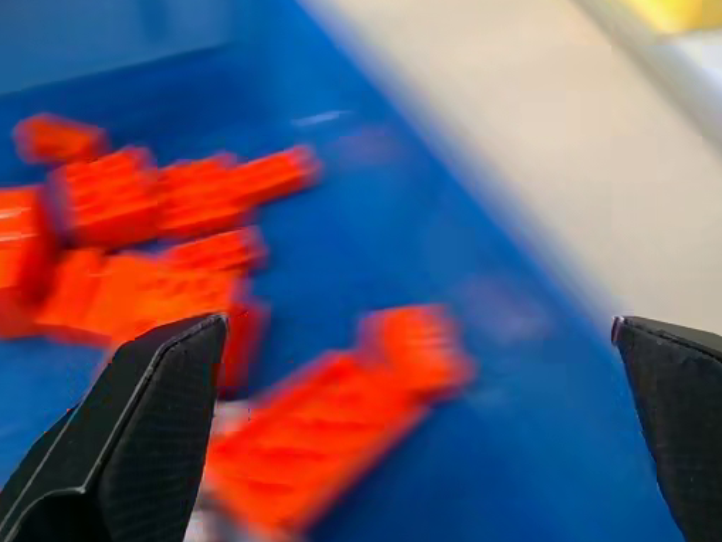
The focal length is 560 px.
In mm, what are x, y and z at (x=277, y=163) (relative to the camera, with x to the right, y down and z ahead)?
(-35, -45, 237)

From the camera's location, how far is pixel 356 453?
160mm

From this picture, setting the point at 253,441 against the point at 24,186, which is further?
the point at 24,186

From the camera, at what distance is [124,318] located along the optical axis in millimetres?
178

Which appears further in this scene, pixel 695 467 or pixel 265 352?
pixel 265 352

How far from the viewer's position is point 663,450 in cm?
8.7

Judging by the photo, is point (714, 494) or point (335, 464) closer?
point (714, 494)

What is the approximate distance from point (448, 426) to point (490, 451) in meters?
0.015

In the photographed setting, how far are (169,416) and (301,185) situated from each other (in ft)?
0.565

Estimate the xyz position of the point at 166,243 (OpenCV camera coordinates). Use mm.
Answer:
(-76, -11, 215)

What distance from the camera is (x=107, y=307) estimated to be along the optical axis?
180 mm

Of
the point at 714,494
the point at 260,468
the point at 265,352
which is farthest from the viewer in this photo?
the point at 265,352

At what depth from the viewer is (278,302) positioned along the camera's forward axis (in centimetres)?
20.3

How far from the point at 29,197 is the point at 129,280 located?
47 mm

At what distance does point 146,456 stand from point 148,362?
0.013 meters

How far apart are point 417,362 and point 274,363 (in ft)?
0.157

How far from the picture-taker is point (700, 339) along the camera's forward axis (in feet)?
0.273

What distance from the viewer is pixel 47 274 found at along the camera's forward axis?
7.34 inches

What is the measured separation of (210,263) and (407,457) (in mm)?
98

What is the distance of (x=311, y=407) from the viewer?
16.6 cm

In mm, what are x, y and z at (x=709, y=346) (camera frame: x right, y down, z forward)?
(48, 11, 79)

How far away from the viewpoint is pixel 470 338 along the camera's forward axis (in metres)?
0.194

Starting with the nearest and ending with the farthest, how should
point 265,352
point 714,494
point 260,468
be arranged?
point 714,494
point 260,468
point 265,352
